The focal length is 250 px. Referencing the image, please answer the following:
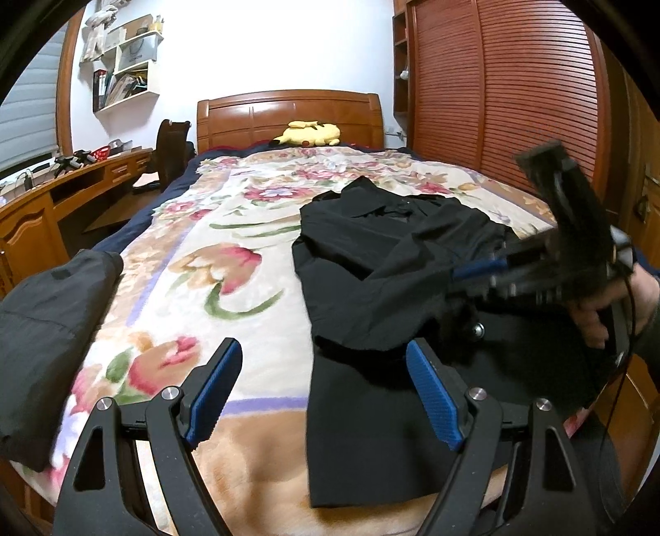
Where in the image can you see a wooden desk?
(50, 206)

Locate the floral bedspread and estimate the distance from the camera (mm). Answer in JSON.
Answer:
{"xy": [215, 264], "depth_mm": 335}

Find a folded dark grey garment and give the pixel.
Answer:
(45, 322)

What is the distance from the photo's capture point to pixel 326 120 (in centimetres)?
152.4

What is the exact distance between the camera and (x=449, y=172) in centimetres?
83.3

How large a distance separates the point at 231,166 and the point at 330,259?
1130 millimetres

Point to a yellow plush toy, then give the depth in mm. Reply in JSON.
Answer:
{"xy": [309, 133], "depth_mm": 1402}

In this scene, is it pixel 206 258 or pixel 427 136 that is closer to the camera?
pixel 206 258

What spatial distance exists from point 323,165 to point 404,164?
1.290ft

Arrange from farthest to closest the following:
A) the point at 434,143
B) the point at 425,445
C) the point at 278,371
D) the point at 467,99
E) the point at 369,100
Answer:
the point at 369,100 > the point at 434,143 > the point at 467,99 > the point at 278,371 > the point at 425,445

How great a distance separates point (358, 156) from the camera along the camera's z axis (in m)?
1.283

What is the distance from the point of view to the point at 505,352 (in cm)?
17.4

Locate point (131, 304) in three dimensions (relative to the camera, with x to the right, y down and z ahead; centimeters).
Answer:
(-24.6, 3.4, 25.8)

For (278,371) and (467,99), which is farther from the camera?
(467,99)

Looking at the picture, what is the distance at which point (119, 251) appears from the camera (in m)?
0.396

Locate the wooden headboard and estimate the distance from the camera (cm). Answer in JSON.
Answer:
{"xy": [289, 116], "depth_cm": 146.1}

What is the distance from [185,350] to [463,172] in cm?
100.9

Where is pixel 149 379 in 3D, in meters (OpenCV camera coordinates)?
(-0.146, 0.086, 0.164)

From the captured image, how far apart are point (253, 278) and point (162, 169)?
1.015 meters

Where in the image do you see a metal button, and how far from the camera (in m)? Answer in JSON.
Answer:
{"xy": [479, 329], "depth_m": 0.190}

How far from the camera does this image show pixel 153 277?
311mm

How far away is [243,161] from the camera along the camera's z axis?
3.995 feet

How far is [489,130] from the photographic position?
0.843 meters
